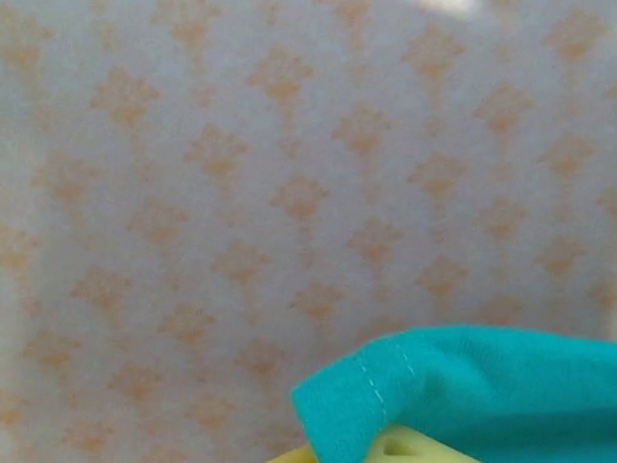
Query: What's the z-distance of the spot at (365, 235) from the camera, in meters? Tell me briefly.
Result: It's about 0.597 m away.
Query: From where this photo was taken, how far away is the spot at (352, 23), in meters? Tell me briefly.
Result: Around 0.508 m.
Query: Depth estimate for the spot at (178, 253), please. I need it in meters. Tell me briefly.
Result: That's 0.583 m.
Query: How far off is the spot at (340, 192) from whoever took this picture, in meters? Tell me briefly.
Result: Around 0.574 m.
